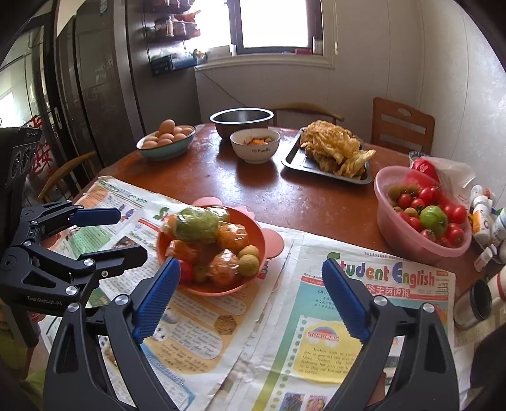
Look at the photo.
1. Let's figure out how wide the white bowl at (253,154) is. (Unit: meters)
0.099 m.
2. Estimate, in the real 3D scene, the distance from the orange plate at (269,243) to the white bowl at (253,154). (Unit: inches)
9.0 in.
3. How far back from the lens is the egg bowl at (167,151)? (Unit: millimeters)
465 mm.
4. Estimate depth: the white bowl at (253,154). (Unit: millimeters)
401 mm.
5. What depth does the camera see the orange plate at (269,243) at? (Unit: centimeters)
23.5 cm.
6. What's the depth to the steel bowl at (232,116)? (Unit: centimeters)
59.2 cm.
